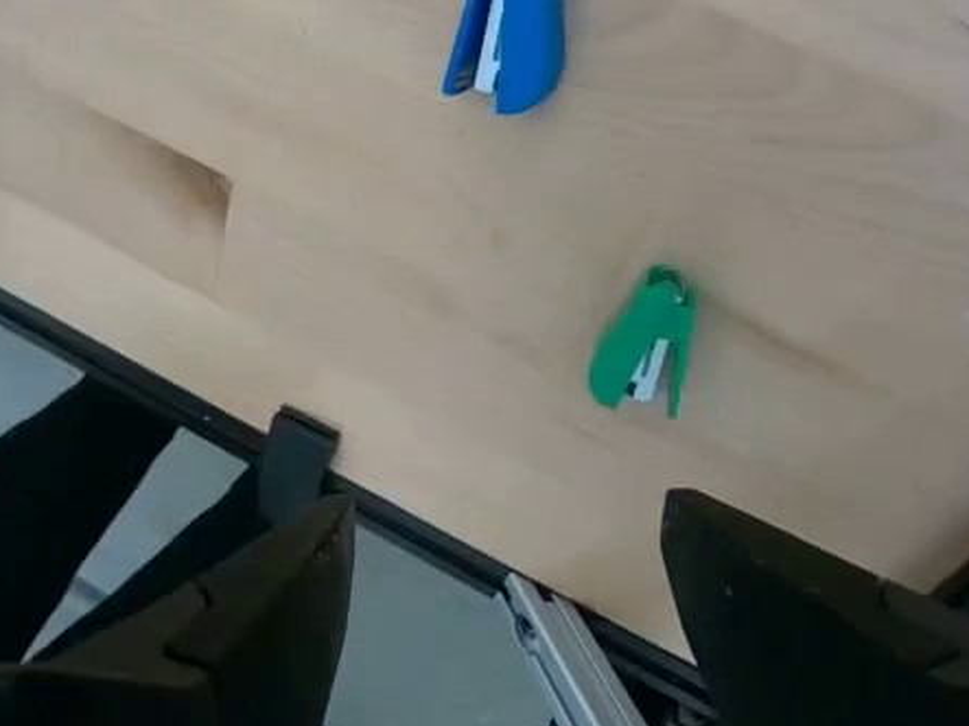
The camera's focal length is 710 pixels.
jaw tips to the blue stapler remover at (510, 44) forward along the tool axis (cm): 8.2
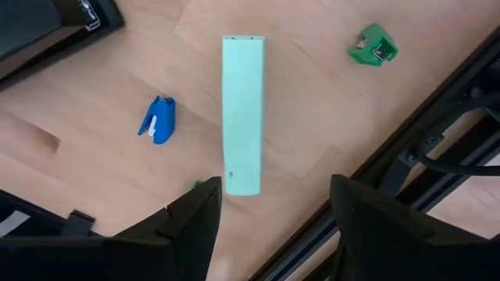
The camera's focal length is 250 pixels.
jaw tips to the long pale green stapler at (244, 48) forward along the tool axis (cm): 7.9
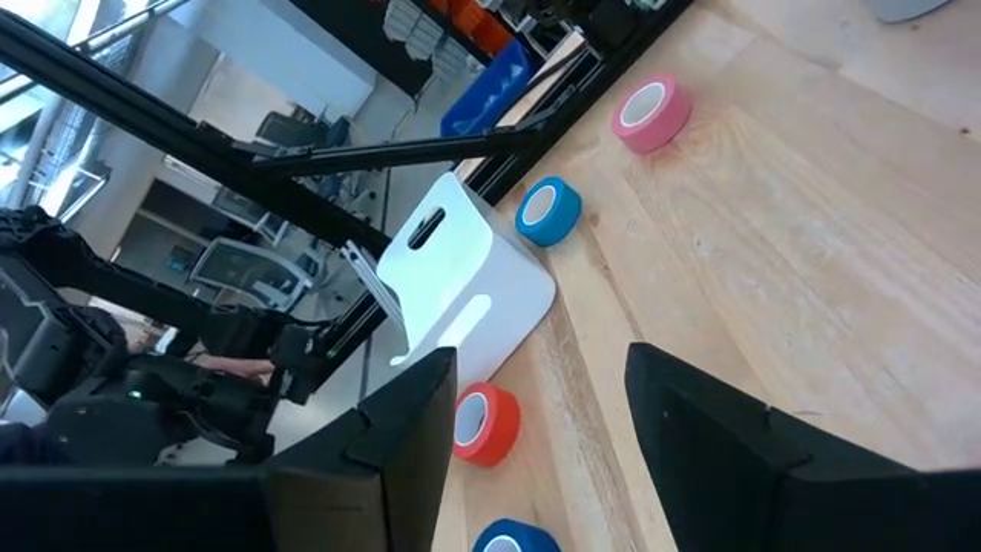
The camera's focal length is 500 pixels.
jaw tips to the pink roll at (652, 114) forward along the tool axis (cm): 31.3
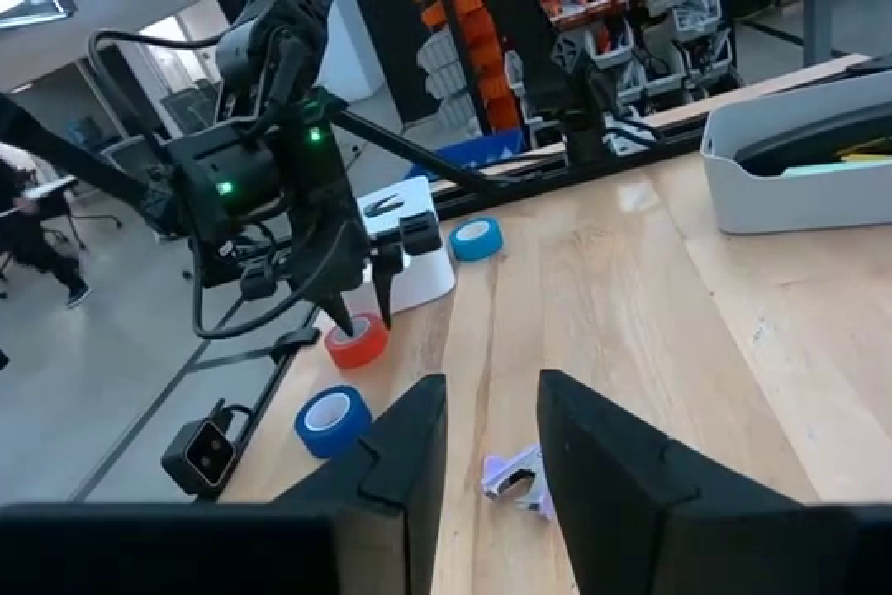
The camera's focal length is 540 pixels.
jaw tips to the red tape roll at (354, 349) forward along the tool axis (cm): 37.9
